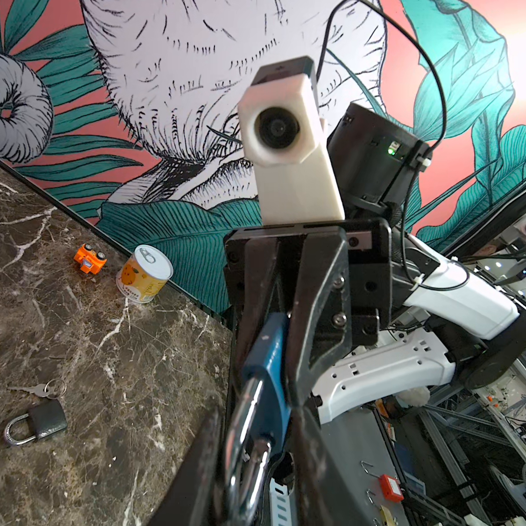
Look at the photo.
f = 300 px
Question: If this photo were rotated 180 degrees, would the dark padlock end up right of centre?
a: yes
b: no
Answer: a

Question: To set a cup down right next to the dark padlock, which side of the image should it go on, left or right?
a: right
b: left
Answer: b

